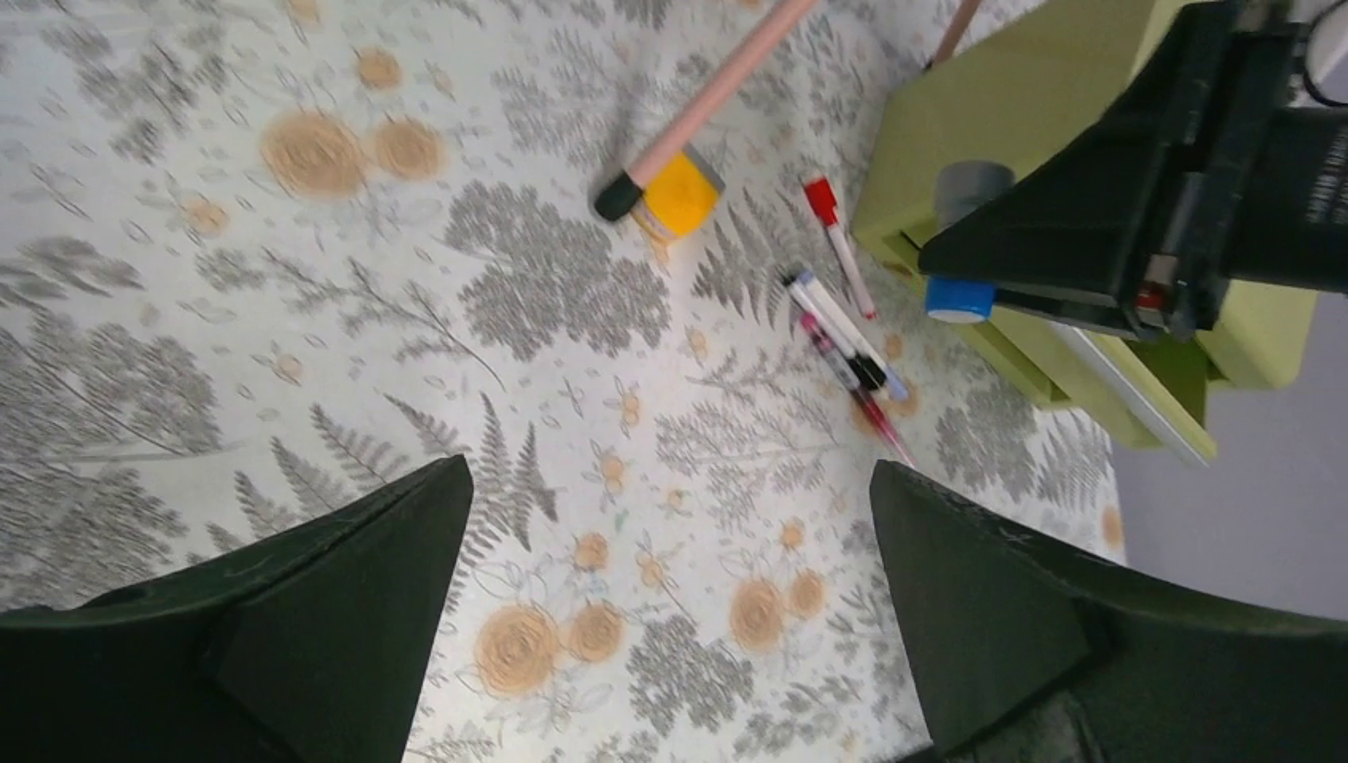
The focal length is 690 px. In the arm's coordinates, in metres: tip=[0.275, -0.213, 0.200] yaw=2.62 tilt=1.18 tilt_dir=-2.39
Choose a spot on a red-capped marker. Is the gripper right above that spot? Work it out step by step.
Red-capped marker: at (821, 197)
Spot straight below the gripper: (421, 504)
Error right in the image ~ 0.246 m
Error up in the image ~ 0.215 m
Image right, in the arm's axes = (cos(yaw), sin(yaw)) = (cos(2.62), sin(2.62)) = (-0.867, 0.498)
Image up, in the arm's axes = (-sin(yaw), cos(yaw)) = (-0.498, -0.867)
Move = error right * image right + error up * image up = 0.246 * (-0.867, 0.498) + 0.215 * (-0.498, -0.867) = (-0.320, -0.064) m
Goal = tip + move = (0.275, -0.213) + (-0.320, -0.064) = (-0.045, -0.277) m
Length of the move = sqrt((-0.320)**2 + (-0.064)**2) = 0.326 m
Lined up (within 0.02 m)? 0.326 >= 0.02, so no
